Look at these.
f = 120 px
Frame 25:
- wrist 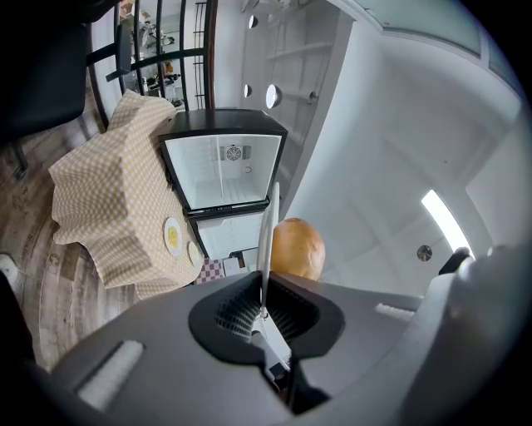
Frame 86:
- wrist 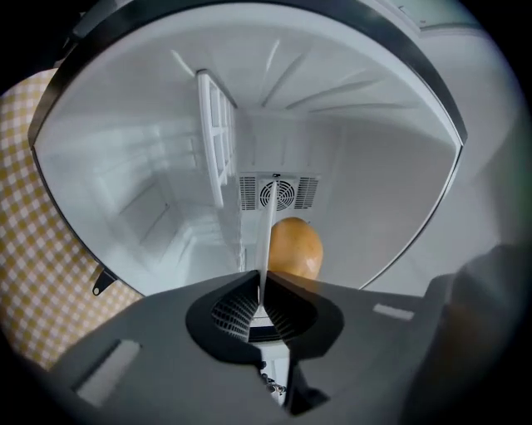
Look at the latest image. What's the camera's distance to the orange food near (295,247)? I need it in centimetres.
Somewhere near 12.1 centimeters.
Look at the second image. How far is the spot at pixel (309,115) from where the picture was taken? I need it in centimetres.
Close to 18.8 centimeters.
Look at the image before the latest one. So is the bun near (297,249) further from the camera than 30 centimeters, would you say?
No.
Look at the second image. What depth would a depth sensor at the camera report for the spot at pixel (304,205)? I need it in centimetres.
The camera is 31.4 centimeters from the spot at pixel (304,205).
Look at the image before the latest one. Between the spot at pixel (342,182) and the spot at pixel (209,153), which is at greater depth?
It would be the spot at pixel (342,182).
